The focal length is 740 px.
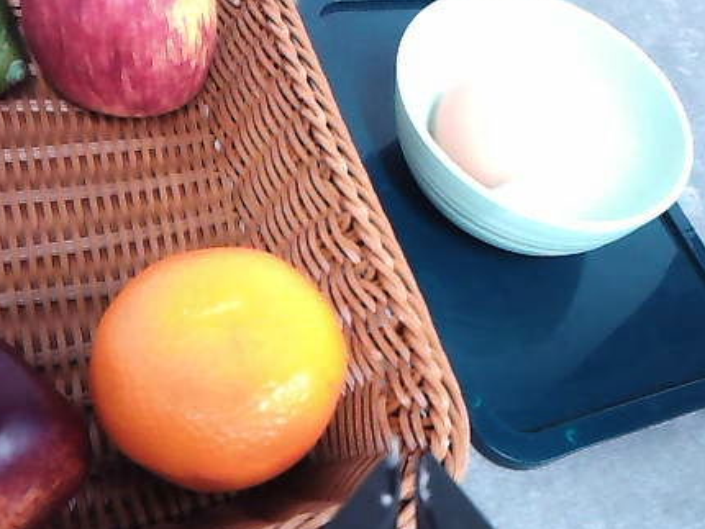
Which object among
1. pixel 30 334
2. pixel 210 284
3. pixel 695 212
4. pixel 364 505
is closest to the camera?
pixel 364 505

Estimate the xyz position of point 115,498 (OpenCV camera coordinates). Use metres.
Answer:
(-0.076, 0.075, 0.244)

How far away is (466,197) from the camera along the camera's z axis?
0.971ft

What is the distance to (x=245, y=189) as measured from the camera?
0.31 meters

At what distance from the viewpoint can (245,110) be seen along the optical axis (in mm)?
318

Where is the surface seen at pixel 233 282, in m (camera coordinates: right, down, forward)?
(-0.035, 0.006, 0.227)

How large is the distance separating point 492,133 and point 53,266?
210mm

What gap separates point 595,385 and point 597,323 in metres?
0.03

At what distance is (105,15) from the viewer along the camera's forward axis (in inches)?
10.74

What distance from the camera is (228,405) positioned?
20.8 cm

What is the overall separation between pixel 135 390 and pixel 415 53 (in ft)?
0.63

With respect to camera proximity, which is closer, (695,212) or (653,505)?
(653,505)

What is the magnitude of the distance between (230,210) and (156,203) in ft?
0.09

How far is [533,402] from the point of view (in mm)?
305

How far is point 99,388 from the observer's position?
0.22 m

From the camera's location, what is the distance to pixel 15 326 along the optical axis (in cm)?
26.9

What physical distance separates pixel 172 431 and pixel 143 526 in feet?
0.17

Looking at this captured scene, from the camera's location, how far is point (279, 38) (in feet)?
0.99

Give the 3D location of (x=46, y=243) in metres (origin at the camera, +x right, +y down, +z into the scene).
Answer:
(-0.113, -0.008, 0.288)

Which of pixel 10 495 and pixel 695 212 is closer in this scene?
pixel 10 495

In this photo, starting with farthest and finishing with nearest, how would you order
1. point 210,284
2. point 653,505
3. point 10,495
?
point 653,505, point 210,284, point 10,495

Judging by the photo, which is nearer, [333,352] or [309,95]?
[333,352]

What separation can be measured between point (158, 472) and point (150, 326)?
4.3 centimetres
